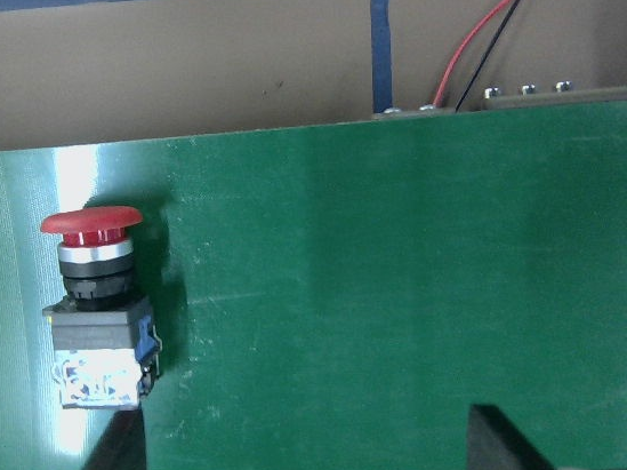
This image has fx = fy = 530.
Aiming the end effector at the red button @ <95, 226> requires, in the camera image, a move up.
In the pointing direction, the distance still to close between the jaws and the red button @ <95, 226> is 2.3 inches.
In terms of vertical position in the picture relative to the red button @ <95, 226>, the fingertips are further down.
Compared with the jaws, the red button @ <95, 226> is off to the left.
